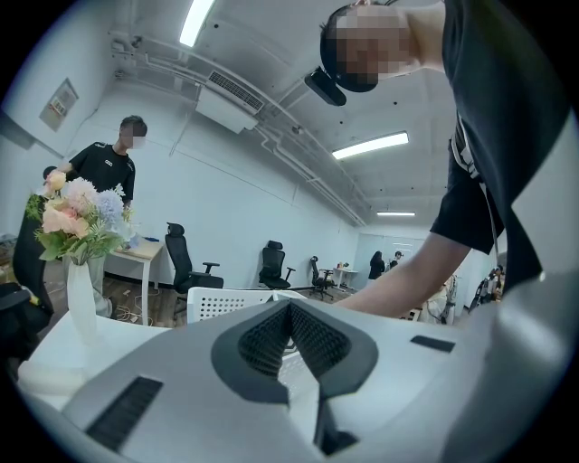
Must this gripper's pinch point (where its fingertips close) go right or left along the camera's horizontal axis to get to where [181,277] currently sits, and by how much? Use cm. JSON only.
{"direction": "left", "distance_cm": 124.8}

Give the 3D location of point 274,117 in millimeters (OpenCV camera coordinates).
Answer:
(-265, -2170, 2136)

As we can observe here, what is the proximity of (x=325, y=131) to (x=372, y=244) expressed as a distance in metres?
4.527

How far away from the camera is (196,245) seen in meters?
2.053

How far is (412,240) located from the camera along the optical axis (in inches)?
157.95

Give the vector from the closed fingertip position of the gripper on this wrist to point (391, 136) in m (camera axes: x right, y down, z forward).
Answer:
(1.396, -1.360, 1.267)

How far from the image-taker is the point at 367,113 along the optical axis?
1807 millimetres

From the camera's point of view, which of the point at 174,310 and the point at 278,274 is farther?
the point at 278,274

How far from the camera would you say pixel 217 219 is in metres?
2.258

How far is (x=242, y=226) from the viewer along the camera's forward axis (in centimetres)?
257.9

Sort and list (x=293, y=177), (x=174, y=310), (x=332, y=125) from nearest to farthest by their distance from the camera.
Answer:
1. (x=174, y=310)
2. (x=332, y=125)
3. (x=293, y=177)

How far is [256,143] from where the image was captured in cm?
258.3

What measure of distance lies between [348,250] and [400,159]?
3.857 metres

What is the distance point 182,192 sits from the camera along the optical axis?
1826mm

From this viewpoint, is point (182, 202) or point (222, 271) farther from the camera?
point (222, 271)

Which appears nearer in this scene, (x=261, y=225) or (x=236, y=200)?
(x=236, y=200)

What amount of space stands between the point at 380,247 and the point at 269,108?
5.627 metres

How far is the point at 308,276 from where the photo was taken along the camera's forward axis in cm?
388.8

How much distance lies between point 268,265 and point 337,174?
3.325m

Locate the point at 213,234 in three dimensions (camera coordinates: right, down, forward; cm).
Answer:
(-132.7, 5.9, 222.3)

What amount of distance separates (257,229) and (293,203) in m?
1.167

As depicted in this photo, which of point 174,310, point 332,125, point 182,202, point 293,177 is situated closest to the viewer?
point 174,310

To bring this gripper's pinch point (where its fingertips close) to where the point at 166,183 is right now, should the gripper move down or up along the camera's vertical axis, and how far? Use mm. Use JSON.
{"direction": "up", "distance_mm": 806}

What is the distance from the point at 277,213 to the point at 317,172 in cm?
159.1

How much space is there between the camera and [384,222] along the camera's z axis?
4932 mm

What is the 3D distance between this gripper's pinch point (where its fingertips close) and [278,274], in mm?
2891

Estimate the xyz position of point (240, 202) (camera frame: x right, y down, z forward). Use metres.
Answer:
(-0.927, -0.562, 2.504)
